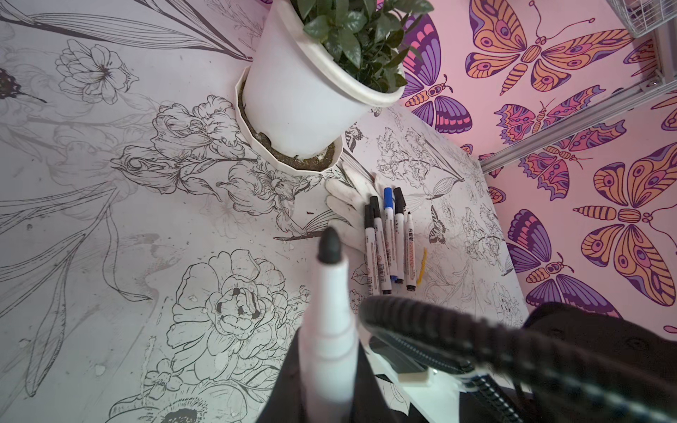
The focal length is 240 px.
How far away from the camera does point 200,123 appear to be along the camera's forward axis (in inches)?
10.43

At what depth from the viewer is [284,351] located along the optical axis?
236 mm

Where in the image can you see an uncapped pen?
(331,311)

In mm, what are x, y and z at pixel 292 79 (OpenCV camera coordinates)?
(-33, -111, 221)

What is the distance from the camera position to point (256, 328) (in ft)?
0.750

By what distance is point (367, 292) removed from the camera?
0.322 meters

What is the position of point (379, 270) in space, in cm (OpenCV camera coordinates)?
(7.5, 8.6, 34.1)

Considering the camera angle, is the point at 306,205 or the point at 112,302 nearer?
the point at 112,302

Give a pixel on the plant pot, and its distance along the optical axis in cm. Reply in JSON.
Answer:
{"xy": [293, 92], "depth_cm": 23.1}

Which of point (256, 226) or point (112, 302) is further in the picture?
point (256, 226)

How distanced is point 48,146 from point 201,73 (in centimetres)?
16.1

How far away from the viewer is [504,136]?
0.708m

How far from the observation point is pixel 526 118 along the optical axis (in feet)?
2.126

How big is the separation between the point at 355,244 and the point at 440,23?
42.6 cm

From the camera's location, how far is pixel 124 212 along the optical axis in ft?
0.655

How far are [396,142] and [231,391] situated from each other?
1.563 ft

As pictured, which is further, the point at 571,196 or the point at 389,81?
the point at 571,196

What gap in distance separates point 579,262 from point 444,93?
0.521 meters

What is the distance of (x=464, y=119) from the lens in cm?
64.9
